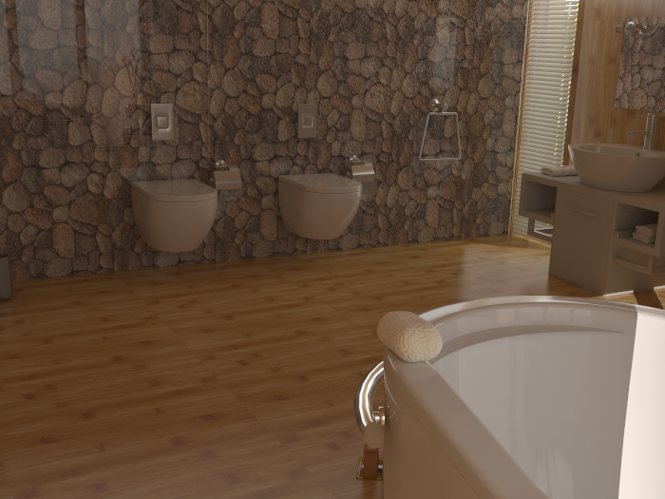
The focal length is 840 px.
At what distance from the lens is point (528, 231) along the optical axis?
17.0 ft

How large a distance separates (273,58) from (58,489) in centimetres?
308

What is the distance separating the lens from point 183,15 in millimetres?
4664

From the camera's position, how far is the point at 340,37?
511cm

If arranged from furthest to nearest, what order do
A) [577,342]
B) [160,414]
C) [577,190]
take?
[577,190] → [160,414] → [577,342]

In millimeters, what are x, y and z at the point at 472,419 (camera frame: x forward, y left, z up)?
(1514, -255, -310)

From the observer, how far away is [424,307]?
14.2 feet

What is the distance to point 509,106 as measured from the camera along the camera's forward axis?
19.0 ft

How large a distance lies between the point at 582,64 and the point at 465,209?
4.02 feet

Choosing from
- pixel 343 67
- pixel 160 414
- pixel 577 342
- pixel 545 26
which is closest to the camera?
pixel 577 342

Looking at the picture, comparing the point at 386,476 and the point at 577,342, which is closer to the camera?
the point at 386,476

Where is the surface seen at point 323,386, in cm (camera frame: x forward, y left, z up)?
(329, 3, -54)

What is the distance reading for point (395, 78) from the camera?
5347 millimetres

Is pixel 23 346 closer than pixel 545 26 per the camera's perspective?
Yes

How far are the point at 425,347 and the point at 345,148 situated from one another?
3.74 meters

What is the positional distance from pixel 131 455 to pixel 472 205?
12.0 feet

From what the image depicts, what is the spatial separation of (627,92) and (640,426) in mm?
3402

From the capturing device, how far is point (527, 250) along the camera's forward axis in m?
5.62

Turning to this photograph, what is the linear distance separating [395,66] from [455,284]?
150cm

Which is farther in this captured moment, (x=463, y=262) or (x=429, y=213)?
(x=429, y=213)

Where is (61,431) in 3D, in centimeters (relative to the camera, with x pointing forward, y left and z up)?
(287, 91, -62)

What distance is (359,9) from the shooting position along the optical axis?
5.13 meters

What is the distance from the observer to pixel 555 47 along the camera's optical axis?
5.53m
